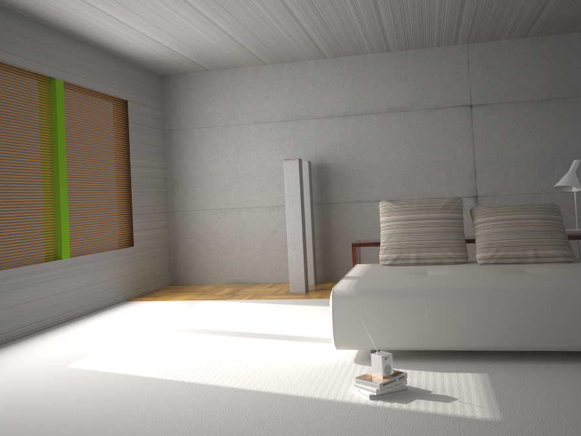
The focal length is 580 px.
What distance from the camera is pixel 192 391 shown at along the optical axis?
3736 mm

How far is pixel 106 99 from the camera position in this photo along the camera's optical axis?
24.0 feet

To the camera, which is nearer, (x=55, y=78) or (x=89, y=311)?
(x=55, y=78)

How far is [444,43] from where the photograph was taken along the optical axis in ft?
24.9

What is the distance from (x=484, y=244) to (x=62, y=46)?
15.9ft

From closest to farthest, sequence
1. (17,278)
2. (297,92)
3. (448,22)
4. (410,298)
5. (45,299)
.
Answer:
(410,298)
(17,278)
(45,299)
(448,22)
(297,92)

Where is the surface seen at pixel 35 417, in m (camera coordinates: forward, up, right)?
(3.42, -1.14, -1.45)

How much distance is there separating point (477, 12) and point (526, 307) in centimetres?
380

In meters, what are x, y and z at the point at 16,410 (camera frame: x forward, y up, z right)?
(3.57, -1.14, -1.63)

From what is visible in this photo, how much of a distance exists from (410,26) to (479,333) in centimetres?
410

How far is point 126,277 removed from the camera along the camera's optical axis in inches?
296

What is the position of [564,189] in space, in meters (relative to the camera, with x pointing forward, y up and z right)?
(5.57, 0.28, 2.64)

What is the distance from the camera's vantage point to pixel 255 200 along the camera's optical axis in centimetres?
844

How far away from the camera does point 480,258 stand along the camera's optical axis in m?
5.07

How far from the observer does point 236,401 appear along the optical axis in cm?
351

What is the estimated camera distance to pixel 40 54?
595cm

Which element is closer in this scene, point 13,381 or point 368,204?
point 13,381

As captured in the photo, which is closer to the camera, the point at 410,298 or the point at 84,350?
the point at 410,298

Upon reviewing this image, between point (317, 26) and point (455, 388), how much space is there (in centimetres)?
445

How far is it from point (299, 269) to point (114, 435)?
14.5 ft

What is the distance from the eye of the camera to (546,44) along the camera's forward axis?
744 centimetres

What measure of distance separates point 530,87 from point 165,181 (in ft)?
17.3

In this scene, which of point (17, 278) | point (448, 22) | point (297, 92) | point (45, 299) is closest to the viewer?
point (17, 278)
